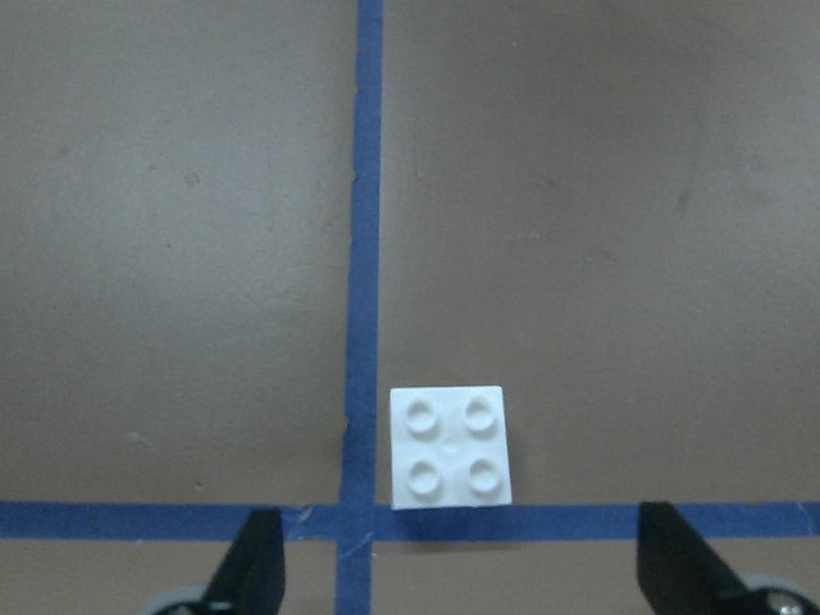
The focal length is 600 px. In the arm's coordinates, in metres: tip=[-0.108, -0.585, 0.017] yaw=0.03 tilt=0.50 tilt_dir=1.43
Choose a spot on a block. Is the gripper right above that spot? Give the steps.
Block: at (449, 429)
Where the gripper would land: (449, 523)
Error right in the image: about -0.002 m
Error up in the image: about 0.024 m
Image right, in the arm's axes = (cos(yaw), sin(yaw)) = (cos(0.03), sin(0.03)) = (1.000, 0.030)
Image up, in the arm's axes = (-sin(yaw), cos(yaw)) = (-0.030, 1.000)
Move = error right * image right + error up * image up = -0.002 * (1.000, 0.030) + 0.024 * (-0.030, 1.000) = (-0.003, 0.024) m
Goal = tip + move = (-0.108, -0.585) + (-0.003, 0.024) = (-0.111, -0.561) m
Distance to move = sqrt((-0.003)^2 + 0.024^2) = 0.024 m
Lined up (within 0.02 m)? 0.024 >= 0.02, so no
